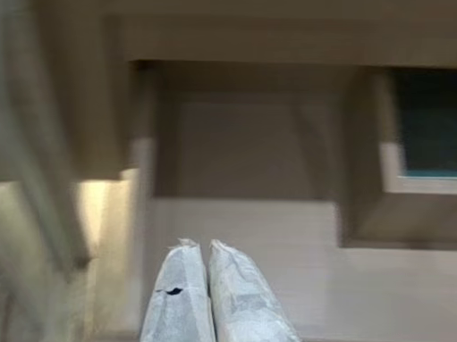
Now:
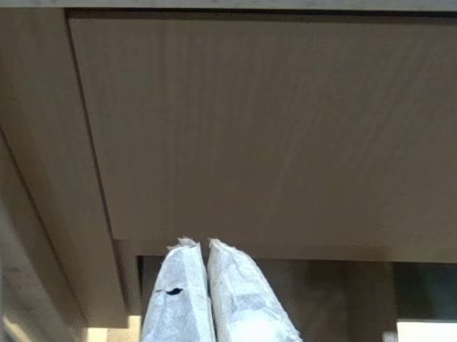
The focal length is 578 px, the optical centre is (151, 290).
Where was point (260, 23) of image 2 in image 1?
out of view
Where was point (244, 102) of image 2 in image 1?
out of view
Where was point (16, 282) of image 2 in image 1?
[12, 51]
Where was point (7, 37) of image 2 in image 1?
out of view
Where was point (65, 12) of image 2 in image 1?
out of view
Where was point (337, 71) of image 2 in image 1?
out of view
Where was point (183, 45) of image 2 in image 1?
out of view
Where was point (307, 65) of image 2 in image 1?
out of view
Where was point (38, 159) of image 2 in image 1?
out of view
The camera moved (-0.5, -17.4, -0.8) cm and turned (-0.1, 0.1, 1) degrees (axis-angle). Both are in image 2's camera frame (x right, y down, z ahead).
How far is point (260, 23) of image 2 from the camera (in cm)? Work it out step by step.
Match in image 1: out of view, so can't triangulate
Depth by eye ≈ 24.4 cm
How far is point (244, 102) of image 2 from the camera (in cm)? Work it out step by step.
Match in image 1: out of view, so can't triangulate
Depth by eye ≈ 29.6 cm
